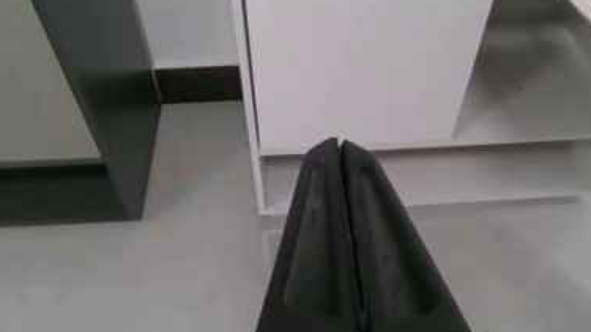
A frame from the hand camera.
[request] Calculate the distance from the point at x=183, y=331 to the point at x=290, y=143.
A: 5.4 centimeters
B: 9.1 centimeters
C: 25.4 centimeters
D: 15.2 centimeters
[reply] C
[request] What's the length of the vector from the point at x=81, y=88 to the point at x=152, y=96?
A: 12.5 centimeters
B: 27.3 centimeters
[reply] B
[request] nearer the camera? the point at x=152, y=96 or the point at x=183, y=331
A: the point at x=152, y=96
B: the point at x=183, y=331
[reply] B
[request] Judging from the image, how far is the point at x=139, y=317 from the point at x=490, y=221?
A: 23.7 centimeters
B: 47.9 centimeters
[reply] B
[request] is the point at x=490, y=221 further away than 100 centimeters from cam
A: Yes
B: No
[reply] B
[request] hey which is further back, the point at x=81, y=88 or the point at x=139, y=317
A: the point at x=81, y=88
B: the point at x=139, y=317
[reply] B
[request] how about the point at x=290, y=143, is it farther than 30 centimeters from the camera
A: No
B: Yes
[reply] B
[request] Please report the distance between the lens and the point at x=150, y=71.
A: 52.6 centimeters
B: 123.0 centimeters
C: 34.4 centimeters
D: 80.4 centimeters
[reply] D
